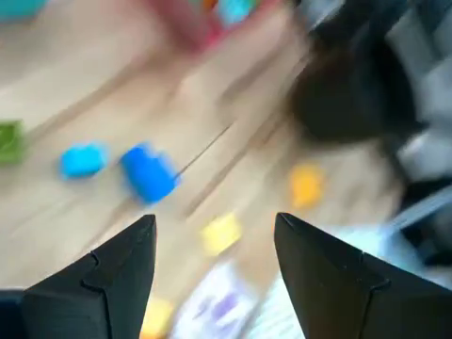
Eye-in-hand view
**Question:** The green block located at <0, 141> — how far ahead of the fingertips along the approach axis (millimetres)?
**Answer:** 148 mm

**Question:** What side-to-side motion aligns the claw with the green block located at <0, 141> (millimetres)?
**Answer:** 169 mm left

